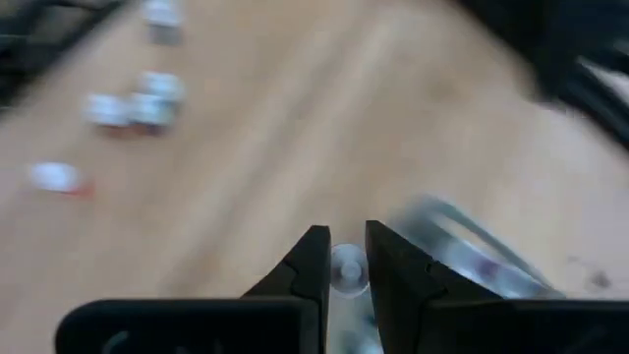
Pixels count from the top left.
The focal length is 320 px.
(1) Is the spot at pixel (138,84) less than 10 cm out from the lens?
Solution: No.
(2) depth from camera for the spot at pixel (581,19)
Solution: About 21.2 cm.
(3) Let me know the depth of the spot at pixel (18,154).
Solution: About 22.1 cm.
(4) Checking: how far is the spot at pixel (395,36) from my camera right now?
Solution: About 38.9 cm.
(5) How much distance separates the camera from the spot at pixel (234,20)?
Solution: About 31.3 cm.
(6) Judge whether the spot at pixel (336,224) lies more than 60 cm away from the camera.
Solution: No.
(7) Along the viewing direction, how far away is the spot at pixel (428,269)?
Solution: About 7.1 cm.
